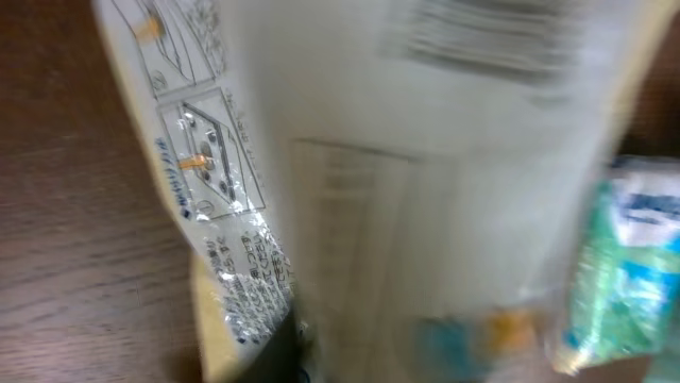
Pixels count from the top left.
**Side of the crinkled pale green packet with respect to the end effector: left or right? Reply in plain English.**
Easy: right.

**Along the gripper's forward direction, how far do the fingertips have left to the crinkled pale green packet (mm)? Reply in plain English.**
Approx. 26 mm.

